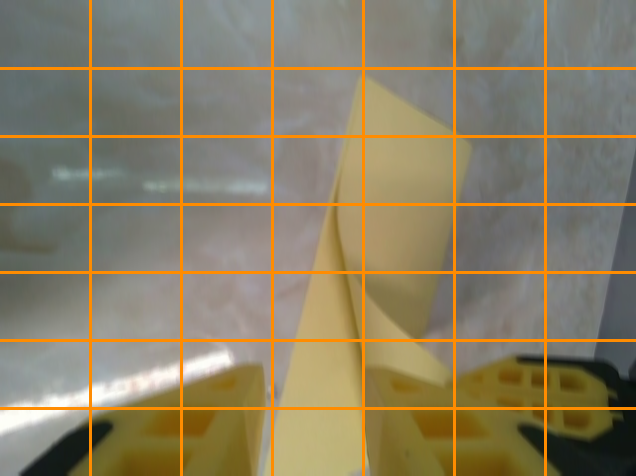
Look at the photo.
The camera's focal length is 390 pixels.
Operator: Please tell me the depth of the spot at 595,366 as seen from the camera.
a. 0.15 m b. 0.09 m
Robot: a
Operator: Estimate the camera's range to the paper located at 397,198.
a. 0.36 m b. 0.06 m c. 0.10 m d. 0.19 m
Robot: d
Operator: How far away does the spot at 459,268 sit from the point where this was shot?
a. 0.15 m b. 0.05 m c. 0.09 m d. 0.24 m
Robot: d
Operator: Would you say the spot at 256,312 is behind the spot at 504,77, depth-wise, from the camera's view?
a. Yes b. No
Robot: b
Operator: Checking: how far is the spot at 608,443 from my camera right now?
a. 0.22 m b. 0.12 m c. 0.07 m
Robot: b
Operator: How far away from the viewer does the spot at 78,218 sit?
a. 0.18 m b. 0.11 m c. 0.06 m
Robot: b
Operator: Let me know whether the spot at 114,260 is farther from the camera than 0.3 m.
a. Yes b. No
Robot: b
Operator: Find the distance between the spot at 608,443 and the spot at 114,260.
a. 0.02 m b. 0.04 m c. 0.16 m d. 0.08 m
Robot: c
